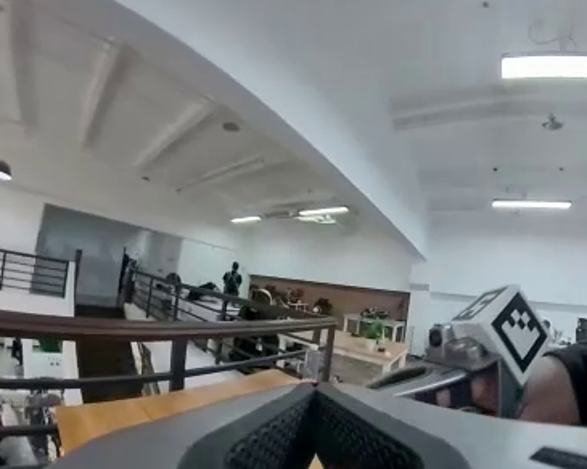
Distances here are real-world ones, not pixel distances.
The point at (283, 163) lies at a distance from the point at (272, 65) of about 3.0 m.
The distance between the lens and the point at (200, 252) is 5.8 m.
The point at (272, 65) has a depth from the camera of 1.2 m.
Looking at the point at (438, 110) and the point at (410, 159), what sits nearer the lens is the point at (438, 110).
From where the picture was taken, the point at (402, 145) is about 2.9 m away.
